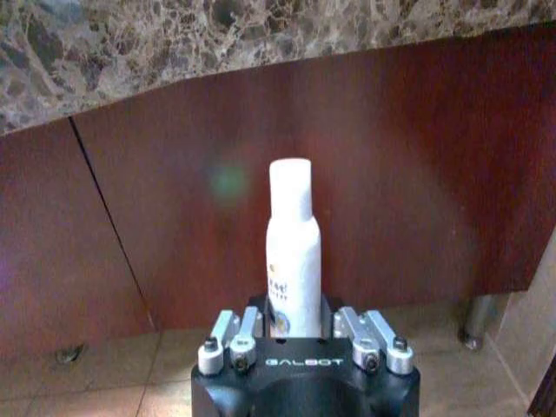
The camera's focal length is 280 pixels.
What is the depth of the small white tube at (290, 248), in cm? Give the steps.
Real span ≈ 3.9 cm
Edge pixels: (266, 248), (321, 248)
Apparent span = 321 − 266 = 55 px
Depth = focal length × real span / apparent span = 280 × 3.9 / 55 = 19.9 cm
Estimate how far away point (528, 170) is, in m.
0.46
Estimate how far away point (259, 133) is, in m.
0.43
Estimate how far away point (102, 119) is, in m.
0.42
